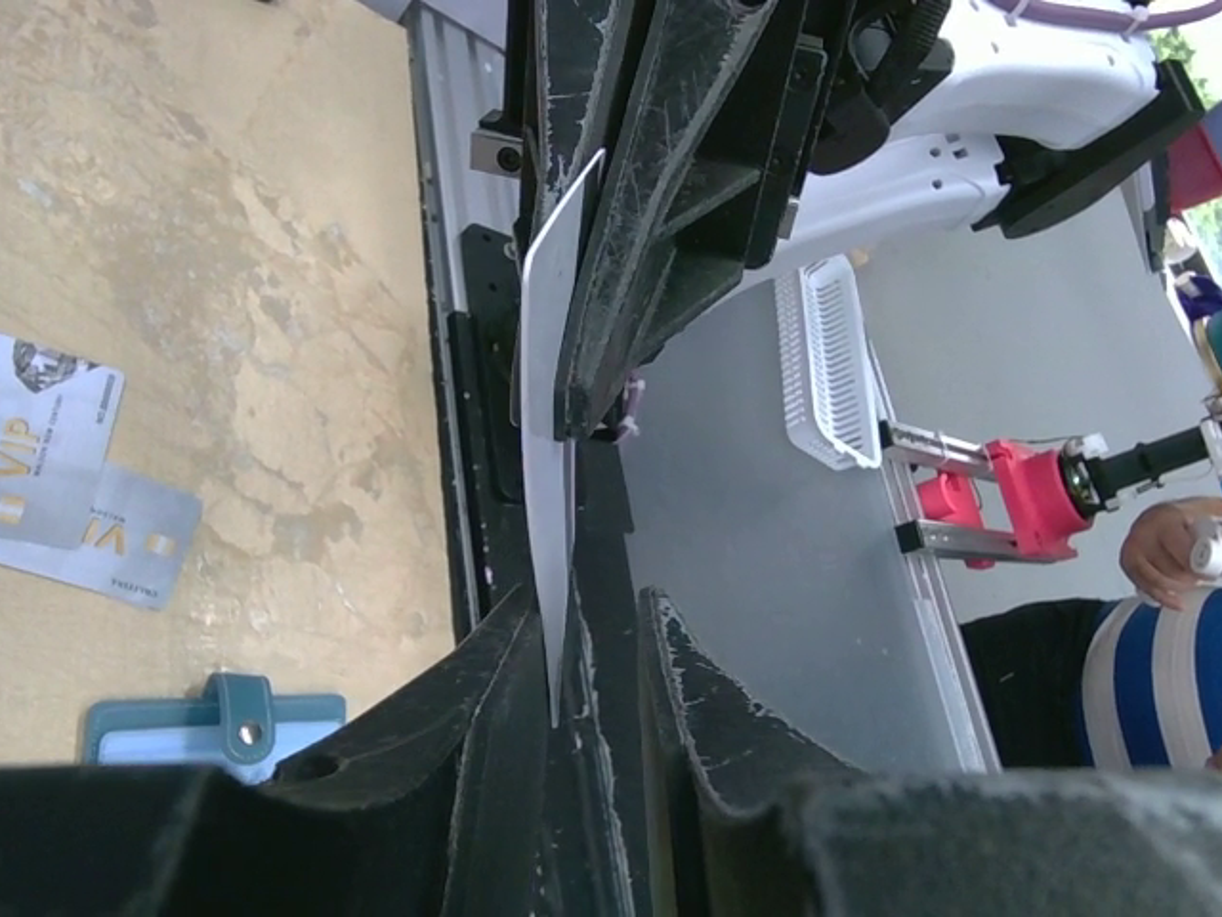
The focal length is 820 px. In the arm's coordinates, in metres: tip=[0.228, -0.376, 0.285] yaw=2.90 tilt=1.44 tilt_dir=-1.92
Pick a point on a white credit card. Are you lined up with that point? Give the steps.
White credit card: pixel (20, 449)
Going straight down, the gripper lands at: (158, 797)
Gap right in the image ≈ -0.090 m
Gap up in the image ≈ 0.121 m
Image right, in the arm's axes = (cos(yaw), sin(yaw)) = (cos(2.90), sin(2.90)) = (-0.971, 0.239)
Image up, in the arm's axes = (-sin(yaw), cos(yaw)) = (-0.239, -0.971)
Move = gap right * image right + gap up * image up = -0.090 * (-0.971, 0.239) + 0.121 * (-0.239, -0.971) = (0.058, -0.139) m
Goal = tip + move = (0.228, -0.376) + (0.058, -0.139) = (0.286, -0.515) m
Length of the move = sqrt(0.058^2 + (-0.139)^2) = 0.151 m
Lined up (within 0.02 m)? 0.151 >= 0.02, so no
